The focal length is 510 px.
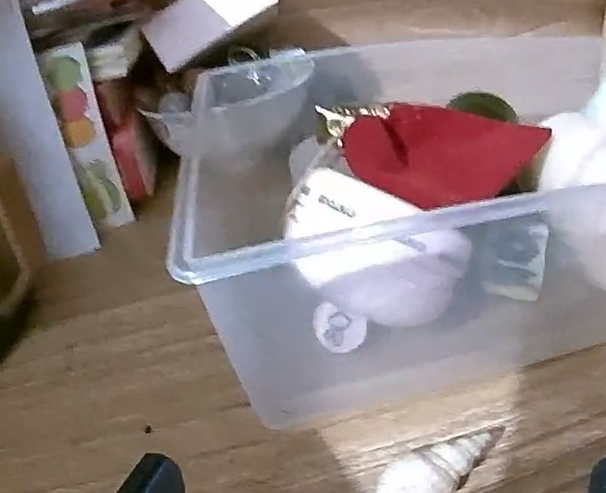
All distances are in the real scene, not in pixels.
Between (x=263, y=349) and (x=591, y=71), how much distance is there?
0.258 meters

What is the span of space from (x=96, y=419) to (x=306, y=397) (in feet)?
0.279

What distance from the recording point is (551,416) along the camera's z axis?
0.481ft

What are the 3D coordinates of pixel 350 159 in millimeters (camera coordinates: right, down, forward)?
(17, -32, 184)

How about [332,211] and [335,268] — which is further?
[332,211]

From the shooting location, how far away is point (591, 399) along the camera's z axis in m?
0.148

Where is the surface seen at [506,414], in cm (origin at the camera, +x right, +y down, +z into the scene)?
(6.6, 5.4, 15.1)

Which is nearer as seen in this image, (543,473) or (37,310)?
(543,473)

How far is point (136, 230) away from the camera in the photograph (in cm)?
27.5

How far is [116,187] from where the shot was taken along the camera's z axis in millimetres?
264

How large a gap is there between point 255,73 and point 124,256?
0.372 ft

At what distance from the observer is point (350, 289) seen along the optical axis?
0.413 feet

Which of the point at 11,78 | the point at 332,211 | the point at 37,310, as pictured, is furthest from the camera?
the point at 37,310

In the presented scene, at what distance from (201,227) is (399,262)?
2.09 inches

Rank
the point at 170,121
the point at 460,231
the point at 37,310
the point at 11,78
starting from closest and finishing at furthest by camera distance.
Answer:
1. the point at 460,231
2. the point at 11,78
3. the point at 37,310
4. the point at 170,121

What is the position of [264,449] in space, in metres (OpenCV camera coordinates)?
(-0.014, 0.065, 0.155)

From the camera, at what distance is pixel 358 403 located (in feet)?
0.525

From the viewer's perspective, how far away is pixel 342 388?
15.3 centimetres

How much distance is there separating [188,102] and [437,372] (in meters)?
0.194

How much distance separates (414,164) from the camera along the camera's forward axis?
0.197m

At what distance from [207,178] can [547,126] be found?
14.2cm

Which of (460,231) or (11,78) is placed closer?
(460,231)

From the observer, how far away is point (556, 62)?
254mm
